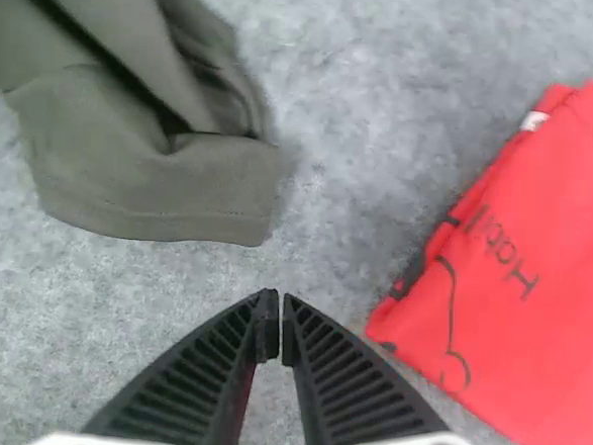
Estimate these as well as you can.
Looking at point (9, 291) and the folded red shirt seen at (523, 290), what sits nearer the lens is point (9, 291).
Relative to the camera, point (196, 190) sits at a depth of 20.8 cm.
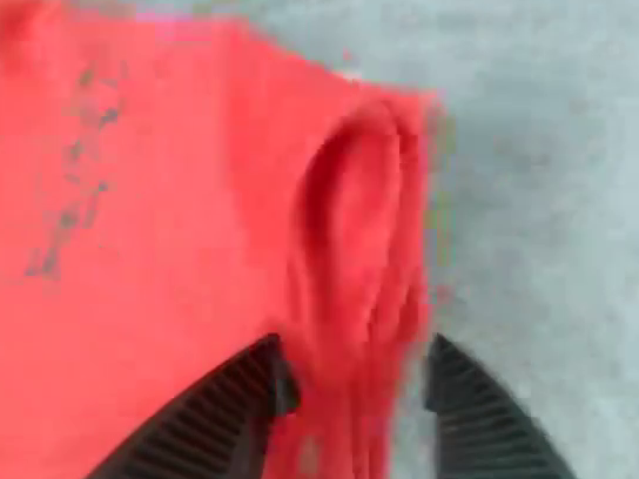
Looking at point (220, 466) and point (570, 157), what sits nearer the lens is point (220, 466).
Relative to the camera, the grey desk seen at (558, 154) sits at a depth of 18.3 cm.
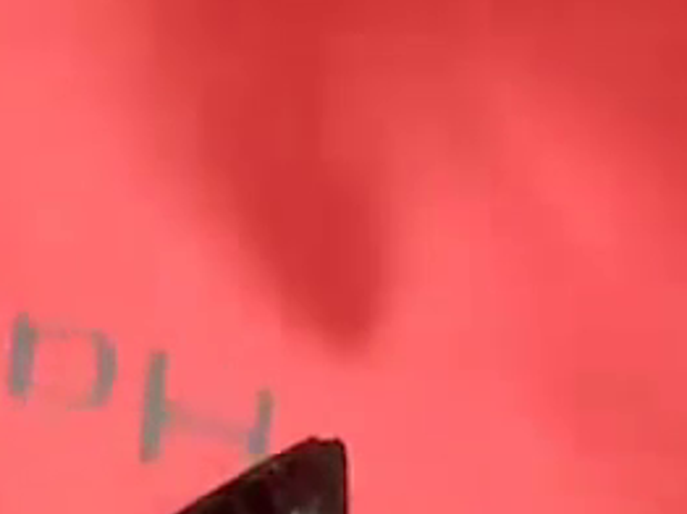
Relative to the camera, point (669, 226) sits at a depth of 14.6 cm.
